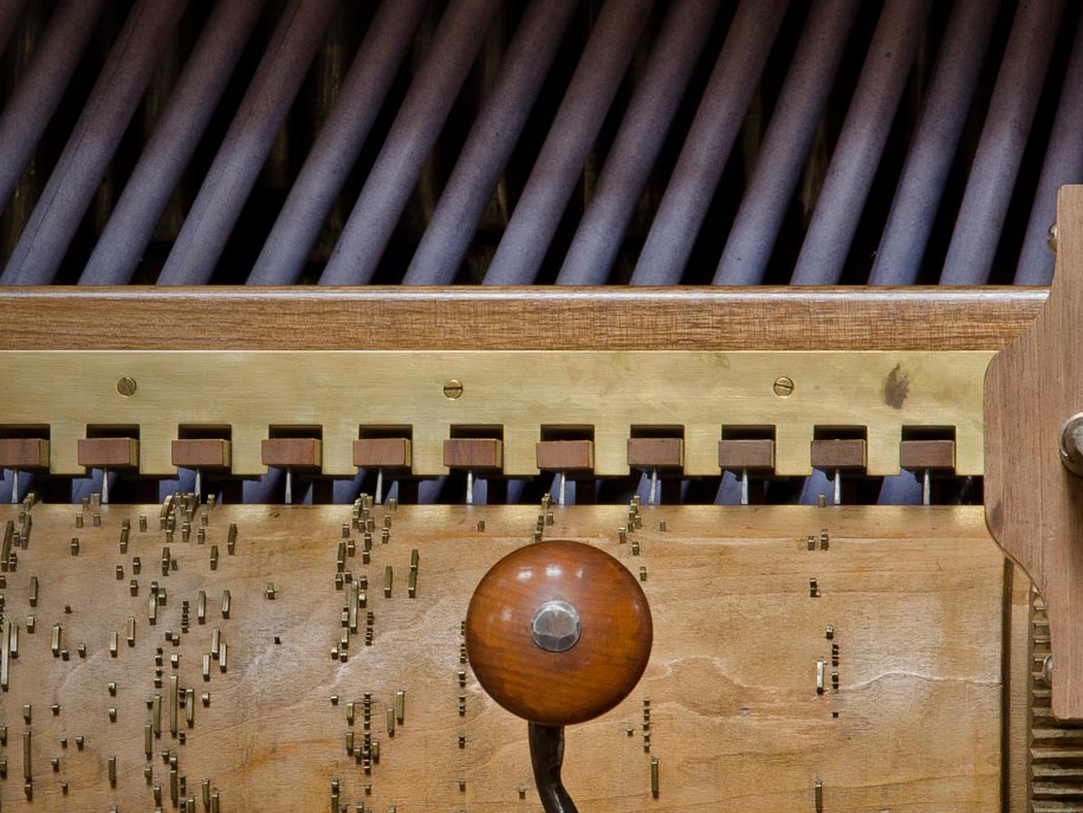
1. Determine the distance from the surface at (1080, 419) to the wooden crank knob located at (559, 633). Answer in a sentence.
Going straight from the surface at (1080, 419) to the wooden crank knob located at (559, 633) covers 12.8 centimeters.
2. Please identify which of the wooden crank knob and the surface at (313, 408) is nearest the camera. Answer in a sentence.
Between the wooden crank knob and the surface at (313, 408), the one more in the foreground is the wooden crank knob.
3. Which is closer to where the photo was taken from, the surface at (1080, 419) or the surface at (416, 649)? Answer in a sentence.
From the camera's viewpoint, the closer of the surface at (1080, 419) and the surface at (416, 649) is the surface at (1080, 419).
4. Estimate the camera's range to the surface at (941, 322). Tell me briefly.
The camera depth at the surface at (941, 322) is 72.1 centimeters.
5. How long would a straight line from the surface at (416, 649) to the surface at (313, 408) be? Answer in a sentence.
Taking depth into account, the surface at (416, 649) and the surface at (313, 408) are 7.6 centimeters apart.
